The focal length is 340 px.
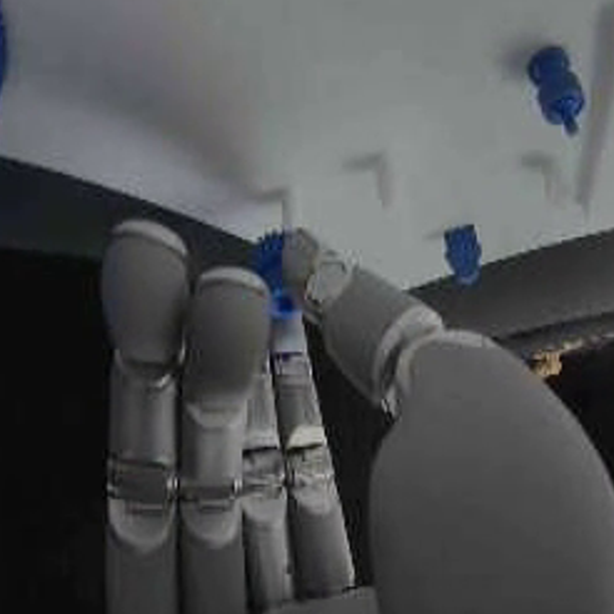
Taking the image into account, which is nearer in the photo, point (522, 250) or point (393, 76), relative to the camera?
point (393, 76)

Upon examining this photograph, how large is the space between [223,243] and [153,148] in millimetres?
83

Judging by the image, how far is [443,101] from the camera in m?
0.100

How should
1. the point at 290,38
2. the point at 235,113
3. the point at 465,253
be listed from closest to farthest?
the point at 290,38
the point at 235,113
the point at 465,253

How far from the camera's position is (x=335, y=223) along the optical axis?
0.548 feet

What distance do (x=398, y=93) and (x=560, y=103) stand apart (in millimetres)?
49

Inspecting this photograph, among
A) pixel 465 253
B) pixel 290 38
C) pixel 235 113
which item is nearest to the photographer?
pixel 290 38

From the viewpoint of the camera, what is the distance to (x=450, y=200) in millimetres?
154

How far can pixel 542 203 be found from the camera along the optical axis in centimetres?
15.3

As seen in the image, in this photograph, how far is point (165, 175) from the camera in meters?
0.118

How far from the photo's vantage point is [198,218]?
0.145m

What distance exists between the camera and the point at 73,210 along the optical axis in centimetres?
13.3

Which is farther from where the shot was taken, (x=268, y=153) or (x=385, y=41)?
(x=268, y=153)

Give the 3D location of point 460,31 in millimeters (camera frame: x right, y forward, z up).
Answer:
(38, 77, 62)

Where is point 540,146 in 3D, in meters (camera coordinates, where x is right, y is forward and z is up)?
(0.092, 0.114, 0.058)

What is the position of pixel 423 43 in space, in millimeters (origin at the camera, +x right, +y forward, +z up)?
(29, 82, 60)

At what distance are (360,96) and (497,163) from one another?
70 millimetres

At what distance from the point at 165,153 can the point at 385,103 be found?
7.2cm

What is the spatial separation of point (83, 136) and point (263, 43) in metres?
0.059

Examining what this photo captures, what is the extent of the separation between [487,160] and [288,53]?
9.0cm

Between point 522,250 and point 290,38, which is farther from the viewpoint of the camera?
point 522,250

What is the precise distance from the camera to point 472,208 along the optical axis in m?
0.160

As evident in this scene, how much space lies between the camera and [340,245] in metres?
0.188
